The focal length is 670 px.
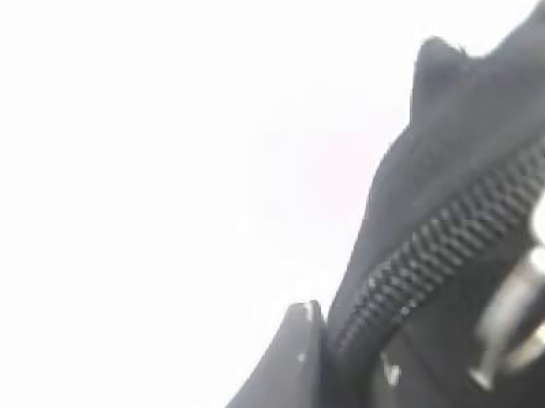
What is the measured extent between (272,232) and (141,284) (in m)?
0.05

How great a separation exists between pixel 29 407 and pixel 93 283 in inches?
2.03

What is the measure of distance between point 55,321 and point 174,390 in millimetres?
60

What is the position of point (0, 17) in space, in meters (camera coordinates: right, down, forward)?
(-0.136, -0.094, 0.347)

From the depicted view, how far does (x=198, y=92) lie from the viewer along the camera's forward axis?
0.35 meters

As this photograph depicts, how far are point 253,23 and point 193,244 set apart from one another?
0.580ft

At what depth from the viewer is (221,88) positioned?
0.35 metres

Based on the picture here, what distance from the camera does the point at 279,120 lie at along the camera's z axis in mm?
322

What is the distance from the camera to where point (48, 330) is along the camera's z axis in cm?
25.2

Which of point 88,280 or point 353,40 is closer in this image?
point 88,280

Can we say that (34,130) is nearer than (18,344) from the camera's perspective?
No

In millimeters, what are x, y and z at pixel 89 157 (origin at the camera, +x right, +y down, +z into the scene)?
(-86, -22, 325)

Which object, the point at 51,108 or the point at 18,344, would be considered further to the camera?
the point at 51,108

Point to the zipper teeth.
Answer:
[462, 240]

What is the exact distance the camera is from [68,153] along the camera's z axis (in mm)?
331

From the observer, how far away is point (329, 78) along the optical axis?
0.34 meters

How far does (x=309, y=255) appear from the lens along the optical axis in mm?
254

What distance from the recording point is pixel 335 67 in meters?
0.35
